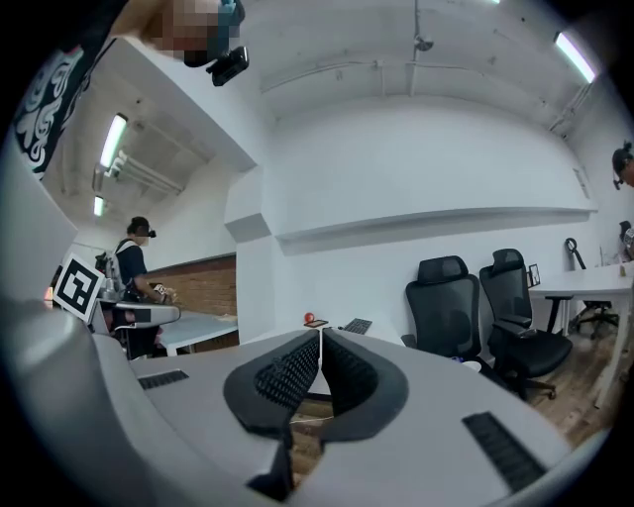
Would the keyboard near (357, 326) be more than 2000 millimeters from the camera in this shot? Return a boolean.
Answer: False
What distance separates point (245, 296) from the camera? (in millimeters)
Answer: The range from the camera to point (245, 296) is 1283 millimeters.
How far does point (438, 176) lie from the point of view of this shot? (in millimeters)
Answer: The camera's distance to point (438, 176) comes out to 999 millimeters.
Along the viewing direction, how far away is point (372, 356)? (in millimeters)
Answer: The depth at point (372, 356) is 69 millimeters.
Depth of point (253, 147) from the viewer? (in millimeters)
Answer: Point (253, 147) appears at a camera distance of 1228 millimeters.
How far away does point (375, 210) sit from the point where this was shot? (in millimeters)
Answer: The distance between the lens and point (375, 210) is 1099 millimeters.
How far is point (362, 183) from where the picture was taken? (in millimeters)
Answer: Point (362, 183) lies at roughly 1173 millimeters from the camera.
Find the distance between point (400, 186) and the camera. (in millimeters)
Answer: From the lens, point (400, 186) is about 1077 millimeters away.
